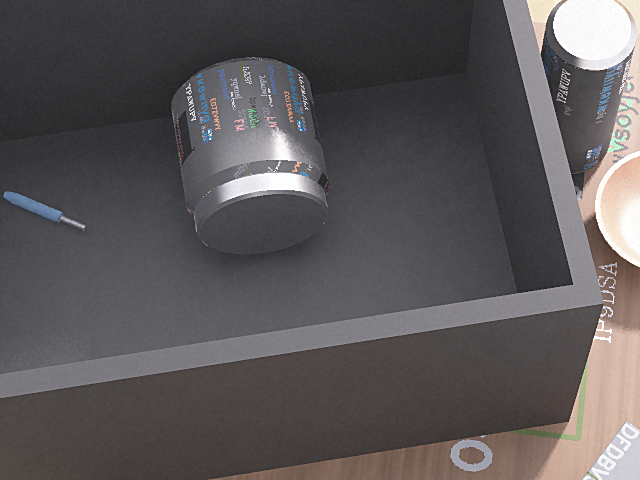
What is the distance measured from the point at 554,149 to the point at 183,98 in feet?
0.817

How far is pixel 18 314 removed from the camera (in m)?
1.198

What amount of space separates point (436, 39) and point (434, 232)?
0.122 metres

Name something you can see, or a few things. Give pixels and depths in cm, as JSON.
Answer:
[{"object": "can", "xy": [587, 73], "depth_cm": 112.9}]

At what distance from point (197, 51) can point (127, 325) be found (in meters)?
0.173

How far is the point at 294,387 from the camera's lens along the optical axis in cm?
104.7

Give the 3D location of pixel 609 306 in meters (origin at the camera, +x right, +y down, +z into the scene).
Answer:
(0.178, 0.041, 1.201)

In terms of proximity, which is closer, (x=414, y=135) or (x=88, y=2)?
(x=88, y=2)

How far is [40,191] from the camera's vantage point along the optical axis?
4.054ft

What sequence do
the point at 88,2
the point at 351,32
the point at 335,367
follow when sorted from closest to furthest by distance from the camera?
the point at 335,367, the point at 88,2, the point at 351,32

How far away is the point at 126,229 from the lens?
122.3 cm

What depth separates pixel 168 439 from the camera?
42.69 inches

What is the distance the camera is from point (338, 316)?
119.6cm

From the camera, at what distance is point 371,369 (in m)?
1.043

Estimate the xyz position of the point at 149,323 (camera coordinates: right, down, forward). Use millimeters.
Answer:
(-104, 51, 1195)

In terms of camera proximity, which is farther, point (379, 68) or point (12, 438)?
point (379, 68)

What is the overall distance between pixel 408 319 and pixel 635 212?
268 millimetres

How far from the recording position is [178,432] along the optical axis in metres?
1.078
